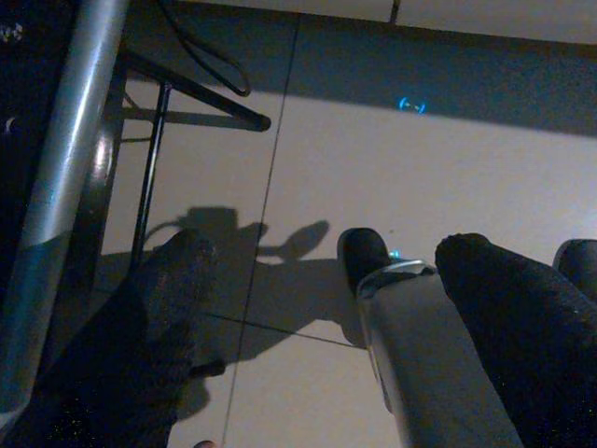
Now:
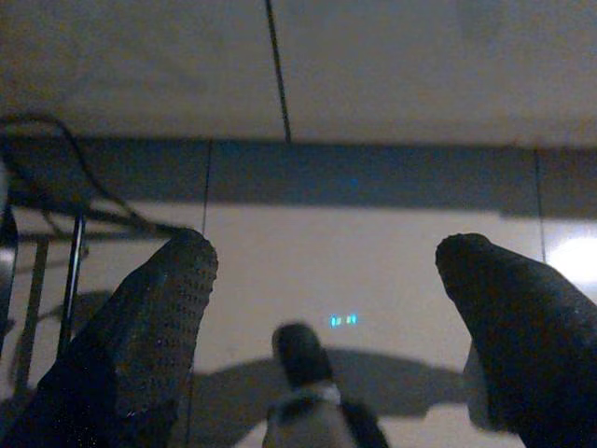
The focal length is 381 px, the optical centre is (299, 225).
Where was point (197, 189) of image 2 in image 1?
[279, 73]
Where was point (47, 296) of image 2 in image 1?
[121, 169]
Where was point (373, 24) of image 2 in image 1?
out of view
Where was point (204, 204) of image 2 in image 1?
[284, 92]
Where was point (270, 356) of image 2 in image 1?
[335, 257]
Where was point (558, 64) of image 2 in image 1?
out of view
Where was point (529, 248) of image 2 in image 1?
out of view
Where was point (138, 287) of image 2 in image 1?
on the gripper
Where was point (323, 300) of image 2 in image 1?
[398, 209]
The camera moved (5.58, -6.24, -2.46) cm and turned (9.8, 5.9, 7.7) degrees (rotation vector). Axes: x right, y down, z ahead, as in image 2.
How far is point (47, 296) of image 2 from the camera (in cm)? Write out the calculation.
Match in image 1: (121, 169)
Lens distortion: small
With the camera's turn undone = (121, 169) rotated by (-9.8, -5.9, -7.7) degrees = (70, 261)
Disparity in y = 261 − 296 = -35 px
Pixels from centre = 261 − 225 = 36 px
Depth = (focal length × move down − pixels from centre × move ahead) ÷ disparity = (381 × (-6.24) − 36 × (-2.46)) ÷ (-35) = (-2377.44 − (-88.56)) ÷ (-35) = -2288.88 ÷ (-35) = 65.4 cm
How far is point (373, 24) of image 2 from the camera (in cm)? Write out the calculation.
Match in image 1: out of view, so can't triangulate
Depth ≈ 35.1 cm
